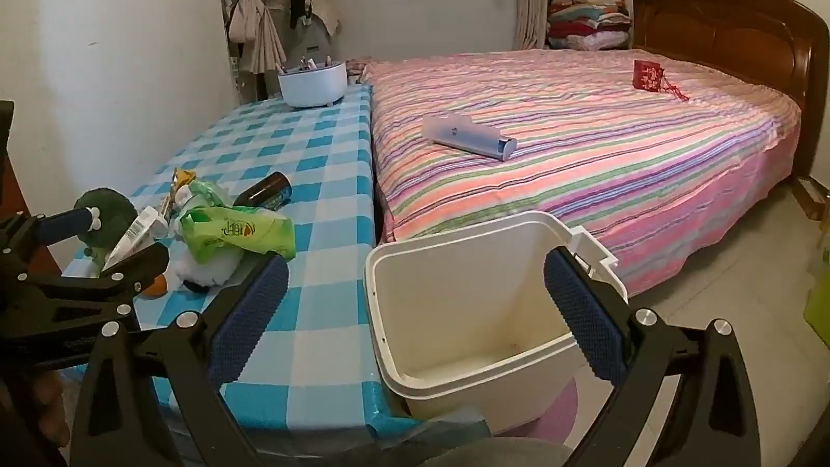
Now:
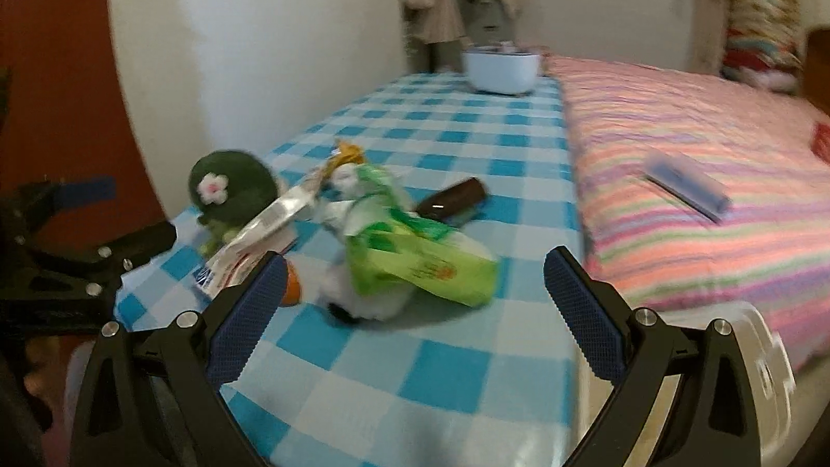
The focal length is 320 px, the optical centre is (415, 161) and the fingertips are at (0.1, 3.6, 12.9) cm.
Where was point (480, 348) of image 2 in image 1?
[293, 286]
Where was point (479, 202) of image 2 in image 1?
[285, 190]
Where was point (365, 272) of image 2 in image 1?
[195, 242]
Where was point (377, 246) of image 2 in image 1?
[197, 219]
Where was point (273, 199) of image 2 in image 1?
[134, 219]
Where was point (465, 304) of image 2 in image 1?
[275, 256]
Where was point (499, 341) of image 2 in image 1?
[306, 278]
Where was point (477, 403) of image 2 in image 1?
[295, 323]
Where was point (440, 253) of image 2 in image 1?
[242, 217]
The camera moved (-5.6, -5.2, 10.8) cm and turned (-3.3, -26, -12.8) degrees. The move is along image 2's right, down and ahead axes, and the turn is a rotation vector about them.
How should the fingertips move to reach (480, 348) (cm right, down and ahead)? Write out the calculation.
Same point in image 1: (293, 286)
Lens distortion: too large to triangulate
Depth ≈ 21.1 cm
Right of the camera ≈ 5.0 cm
Down from the camera ≈ 14.3 cm
Offset = (right, down, depth) - fingertips = (5.0, 14.3, 21.1) - (0.1, 3.6, 12.9) = (4.9, 10.7, 8.2) cm
Would closing now pinch that exact spot? no
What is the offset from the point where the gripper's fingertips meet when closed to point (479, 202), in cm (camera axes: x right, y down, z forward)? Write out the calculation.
Same point in image 1: (285, 190)
Lens distortion: too large to triangulate
Depth ≈ 33.9 cm
Right of the camera ≈ 7.0 cm
Down from the camera ≈ 4.5 cm
Offset = (right, down, depth) - fingertips = (7.0, 4.5, 33.9) - (0.1, 3.6, 12.9) = (6.9, 0.9, 21.0) cm
Would closing now pinch that exact spot? no
